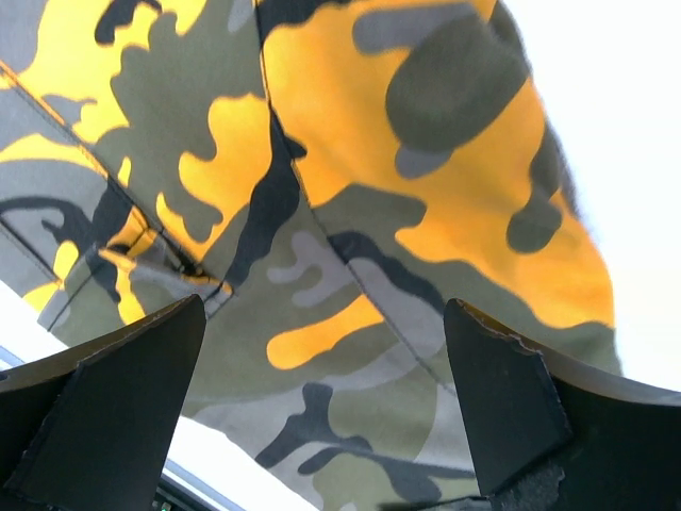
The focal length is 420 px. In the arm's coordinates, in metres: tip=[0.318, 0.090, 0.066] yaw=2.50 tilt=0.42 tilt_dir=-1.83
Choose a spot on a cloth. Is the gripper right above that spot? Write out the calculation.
Cloth: pixel (332, 169)
Spot straight below the gripper: (345, 246)
Error right in the picture ≈ -0.005 m
Error up in the picture ≈ 0.036 m
Picture right, in the arm's axes = (cos(yaw), sin(yaw)) = (cos(2.50), sin(2.50)) = (-0.801, 0.598)
Picture up, in the arm's axes = (-sin(yaw), cos(yaw)) = (-0.598, -0.801)
Move = error right × picture right + error up × picture up = -0.005 × (-0.801, 0.598) + 0.036 × (-0.598, -0.801) = (-0.018, -0.032) m
Target = tip + move = (0.318, 0.090) + (-0.018, -0.032) = (0.300, 0.058) m
Distance to move = √((-0.018)² + (-0.032)²) = 0.037 m
Lined up (within 0.02 m)? 0.037 ≥ 0.02, so no
